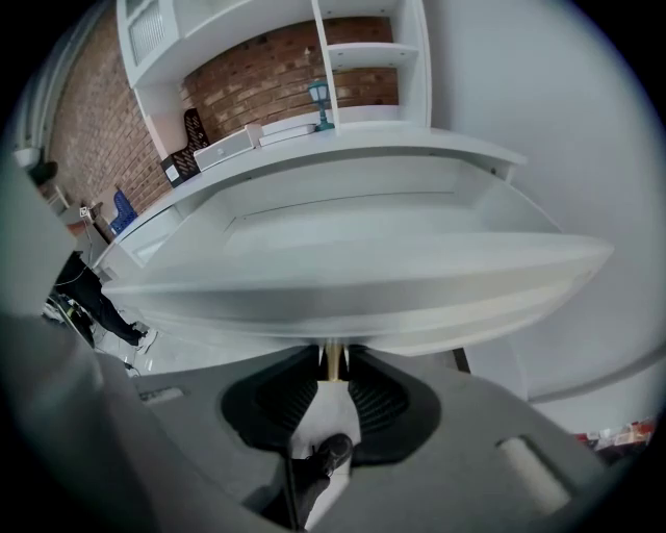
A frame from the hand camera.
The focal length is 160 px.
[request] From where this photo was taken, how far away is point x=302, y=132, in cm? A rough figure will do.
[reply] 37cm from the camera.
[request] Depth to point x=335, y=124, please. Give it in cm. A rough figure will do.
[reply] Estimated at 38cm.
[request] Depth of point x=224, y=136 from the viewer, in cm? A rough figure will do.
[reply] About 57cm from the camera.
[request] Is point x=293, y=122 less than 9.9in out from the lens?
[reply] No
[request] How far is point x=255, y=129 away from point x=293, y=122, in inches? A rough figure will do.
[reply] About 8in apart.
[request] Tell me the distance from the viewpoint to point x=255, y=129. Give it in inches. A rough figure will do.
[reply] The depth is 16in.
